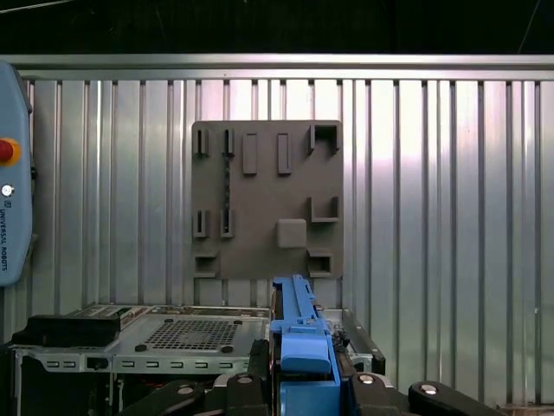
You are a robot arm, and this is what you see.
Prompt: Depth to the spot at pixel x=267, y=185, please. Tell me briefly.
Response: 467 millimetres or so.

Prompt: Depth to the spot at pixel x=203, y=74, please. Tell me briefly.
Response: 478 millimetres or so.

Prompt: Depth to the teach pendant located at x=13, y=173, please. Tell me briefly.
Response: 437 millimetres or so.

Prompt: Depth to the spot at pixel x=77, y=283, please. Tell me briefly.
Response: 476 millimetres or so.

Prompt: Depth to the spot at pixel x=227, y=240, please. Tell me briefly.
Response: 469 millimetres or so.

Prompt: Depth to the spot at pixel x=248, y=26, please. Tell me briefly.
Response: 1301 millimetres or so.

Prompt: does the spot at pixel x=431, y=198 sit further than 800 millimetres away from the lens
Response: no

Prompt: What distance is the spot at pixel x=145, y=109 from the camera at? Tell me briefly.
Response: 478 millimetres, roughly.

